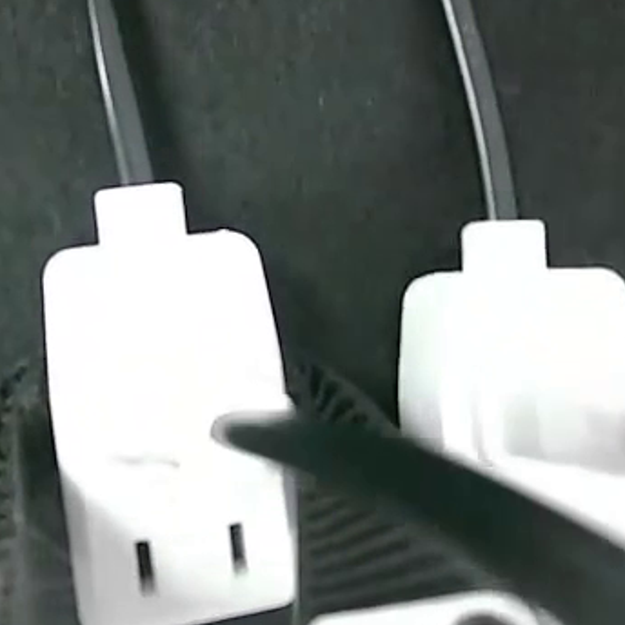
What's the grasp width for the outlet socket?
about 2.8 centimetres
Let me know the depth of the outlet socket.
about 9.9 centimetres
